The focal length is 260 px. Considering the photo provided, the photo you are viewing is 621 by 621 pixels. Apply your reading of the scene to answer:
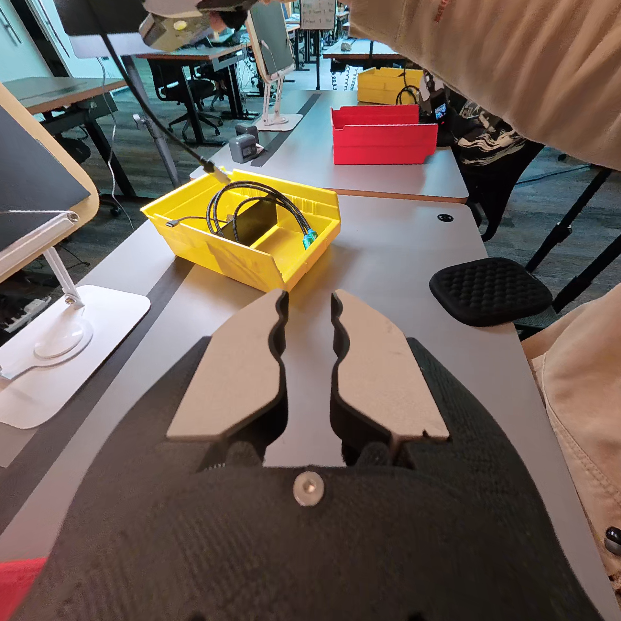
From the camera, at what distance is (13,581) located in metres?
0.186

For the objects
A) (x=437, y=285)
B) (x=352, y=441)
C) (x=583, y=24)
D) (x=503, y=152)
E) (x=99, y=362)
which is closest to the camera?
(x=352, y=441)

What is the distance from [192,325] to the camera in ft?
1.368

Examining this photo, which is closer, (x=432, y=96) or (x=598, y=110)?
(x=598, y=110)

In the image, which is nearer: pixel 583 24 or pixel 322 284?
pixel 583 24

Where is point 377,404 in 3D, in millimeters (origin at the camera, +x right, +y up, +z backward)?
(18, -25, -70)

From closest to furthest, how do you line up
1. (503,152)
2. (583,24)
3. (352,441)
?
(352,441) < (583,24) < (503,152)

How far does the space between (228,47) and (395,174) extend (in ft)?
10.148

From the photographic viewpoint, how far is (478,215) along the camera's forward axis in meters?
1.094

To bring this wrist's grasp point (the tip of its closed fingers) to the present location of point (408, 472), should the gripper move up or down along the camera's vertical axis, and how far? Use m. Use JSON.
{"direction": "down", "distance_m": 0.042}

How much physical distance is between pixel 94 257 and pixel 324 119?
1.622m

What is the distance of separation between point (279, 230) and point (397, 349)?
538mm

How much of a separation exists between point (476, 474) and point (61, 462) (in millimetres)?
419

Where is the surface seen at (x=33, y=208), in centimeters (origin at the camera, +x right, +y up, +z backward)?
(-32.4, 11.9, -30.5)

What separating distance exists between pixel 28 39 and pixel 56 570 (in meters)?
6.069

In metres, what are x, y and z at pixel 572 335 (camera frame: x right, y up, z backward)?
(0.324, -0.031, -0.322)

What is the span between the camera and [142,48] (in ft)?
1.710

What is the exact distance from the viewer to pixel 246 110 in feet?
12.386

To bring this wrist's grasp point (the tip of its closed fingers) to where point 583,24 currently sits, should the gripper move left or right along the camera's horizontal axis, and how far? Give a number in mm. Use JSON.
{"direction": "right", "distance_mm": 232}

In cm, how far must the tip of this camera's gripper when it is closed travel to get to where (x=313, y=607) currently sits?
11.9

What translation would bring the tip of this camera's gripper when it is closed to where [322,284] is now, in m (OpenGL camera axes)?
(0.022, 0.038, -0.327)

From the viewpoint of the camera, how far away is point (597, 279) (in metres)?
1.491

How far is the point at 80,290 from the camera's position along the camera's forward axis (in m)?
0.469

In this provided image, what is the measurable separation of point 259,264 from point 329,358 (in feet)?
0.571

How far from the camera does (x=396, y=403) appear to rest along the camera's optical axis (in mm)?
71

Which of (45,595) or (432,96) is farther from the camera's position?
(432,96)

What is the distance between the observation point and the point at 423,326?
1.331 feet
